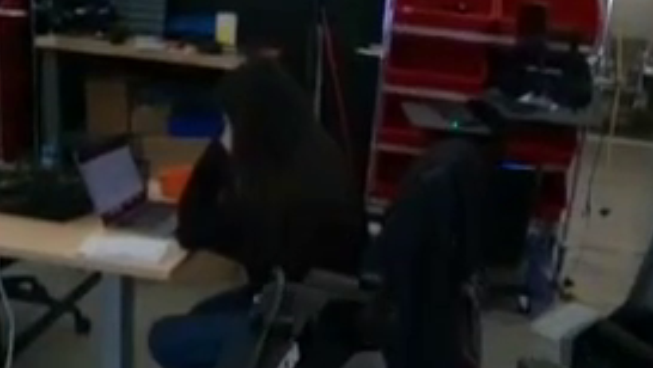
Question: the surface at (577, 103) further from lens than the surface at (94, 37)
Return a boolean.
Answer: false

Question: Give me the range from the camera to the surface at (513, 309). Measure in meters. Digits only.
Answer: 3.84

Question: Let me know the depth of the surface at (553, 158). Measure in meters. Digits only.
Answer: 4.38

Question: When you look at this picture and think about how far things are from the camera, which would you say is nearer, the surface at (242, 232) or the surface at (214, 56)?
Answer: surface at (242, 232)

